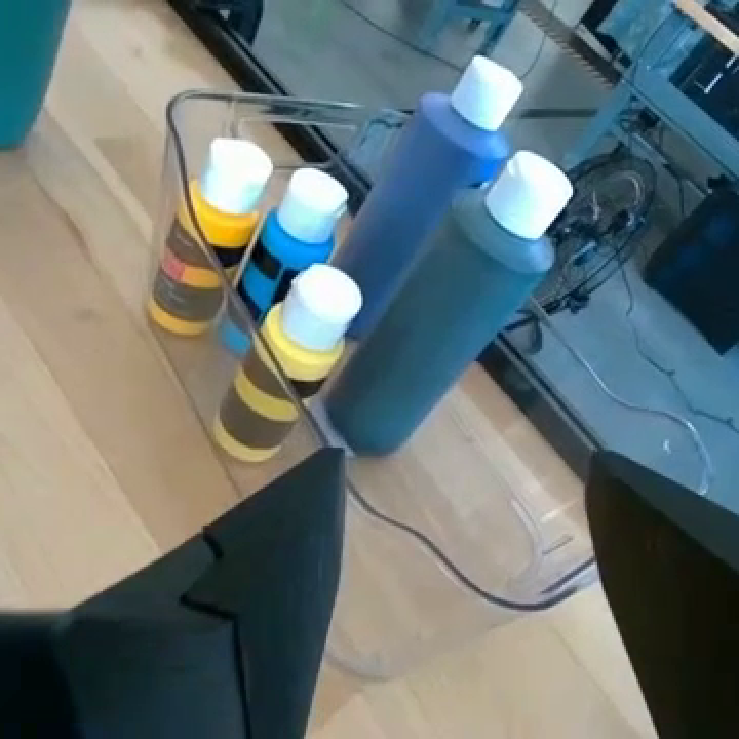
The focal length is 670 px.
Which way does the white cap at pixel (489, 89) need to move, left or right, to be horizontally centred in the photo? -> left
Assess: does a 43 cm forward motion of the gripper take the fingertips past the white cap at pixel (489, 89)? Reply YES or NO. -> YES
